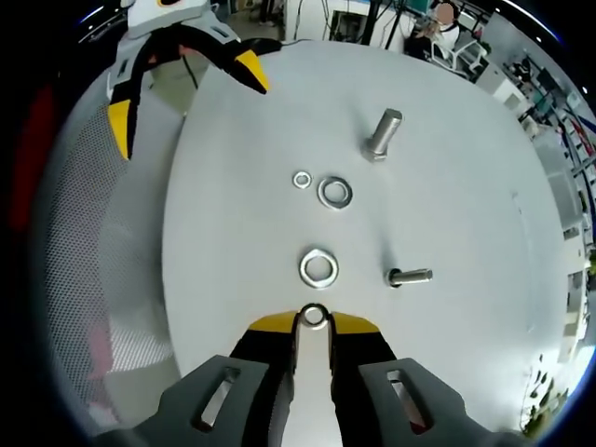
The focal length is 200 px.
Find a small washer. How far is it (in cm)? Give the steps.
Position in the image: (323, 283)
Edges: (304, 255), (331, 282)
Size in the image = √((331 - 304)² + (282 - 255)²) = 38 px
Real size ≈ 3.4 cm
Distance from the camera = focal length × real size / size in the image = 200 × 3.4 / 38 = 17.9 cm
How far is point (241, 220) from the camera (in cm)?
18.3
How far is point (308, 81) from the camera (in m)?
0.254
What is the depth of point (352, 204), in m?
0.193
